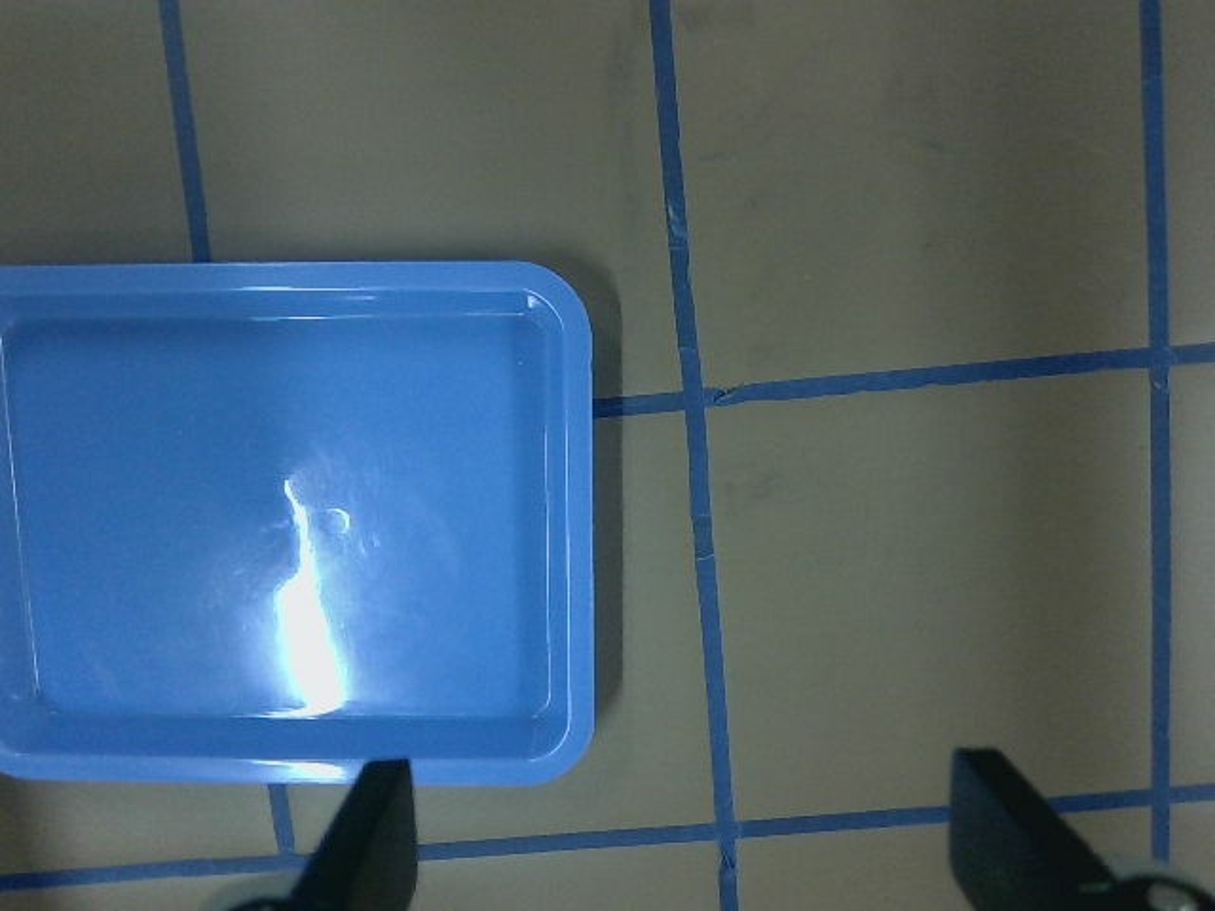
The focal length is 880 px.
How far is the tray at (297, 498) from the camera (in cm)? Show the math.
Physical size ≈ 26.3 cm
Opposite edges: (297, 264), (297, 780)
Apparent size = 780 - 264 = 516 px
Distance from the camera = focal length × physical size / apparent size = 880 × 26.3 / 516 = 44.9 cm
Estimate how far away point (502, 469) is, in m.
0.464
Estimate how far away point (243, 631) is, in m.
0.479
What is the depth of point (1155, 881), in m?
0.105
